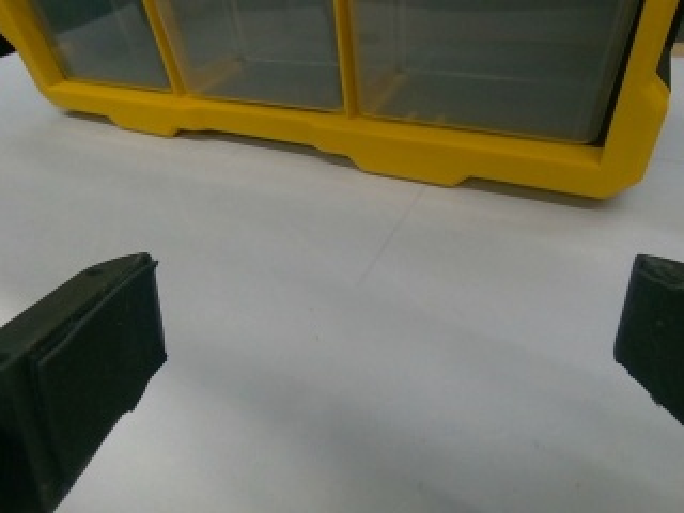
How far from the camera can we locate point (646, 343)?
0.234ft

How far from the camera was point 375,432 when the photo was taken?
0.138 m

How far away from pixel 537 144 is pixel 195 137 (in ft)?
0.683

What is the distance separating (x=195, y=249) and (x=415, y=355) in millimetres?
116

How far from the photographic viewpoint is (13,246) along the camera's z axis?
0.762 feet

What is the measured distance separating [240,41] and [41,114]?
0.215 metres

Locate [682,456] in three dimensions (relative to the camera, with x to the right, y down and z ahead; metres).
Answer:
(0.091, 0.054, 0.122)

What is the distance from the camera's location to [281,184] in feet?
0.814

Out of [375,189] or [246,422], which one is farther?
[375,189]

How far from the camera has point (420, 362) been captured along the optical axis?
155 millimetres

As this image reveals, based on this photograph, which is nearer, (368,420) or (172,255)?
(368,420)

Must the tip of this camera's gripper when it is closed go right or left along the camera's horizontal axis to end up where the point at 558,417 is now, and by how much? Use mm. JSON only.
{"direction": "right", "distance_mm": 53}

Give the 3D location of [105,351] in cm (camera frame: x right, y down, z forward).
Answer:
(-3.6, 1.5, 7.2)

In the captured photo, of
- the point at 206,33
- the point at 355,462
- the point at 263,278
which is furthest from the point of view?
the point at 206,33

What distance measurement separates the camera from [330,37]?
218 mm

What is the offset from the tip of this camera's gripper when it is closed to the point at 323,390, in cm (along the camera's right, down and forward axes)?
(-1.7, 3.7, 3.9)

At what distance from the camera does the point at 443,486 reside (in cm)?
12.4

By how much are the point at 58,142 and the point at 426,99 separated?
257 millimetres

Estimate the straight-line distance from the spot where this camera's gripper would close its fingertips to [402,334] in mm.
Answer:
57

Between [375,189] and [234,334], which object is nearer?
[234,334]

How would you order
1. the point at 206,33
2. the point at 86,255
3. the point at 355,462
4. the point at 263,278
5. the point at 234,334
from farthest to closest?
1. the point at 206,33
2. the point at 86,255
3. the point at 263,278
4. the point at 234,334
5. the point at 355,462

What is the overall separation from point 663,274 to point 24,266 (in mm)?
249

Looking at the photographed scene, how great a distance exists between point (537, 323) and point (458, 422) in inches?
1.91

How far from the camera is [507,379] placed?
146 mm

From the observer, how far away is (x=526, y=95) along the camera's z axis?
0.193m

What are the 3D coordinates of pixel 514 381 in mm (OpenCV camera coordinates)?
(54, 39, 145)

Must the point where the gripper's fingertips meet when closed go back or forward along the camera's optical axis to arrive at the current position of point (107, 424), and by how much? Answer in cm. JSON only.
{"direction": "back", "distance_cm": 4.0}
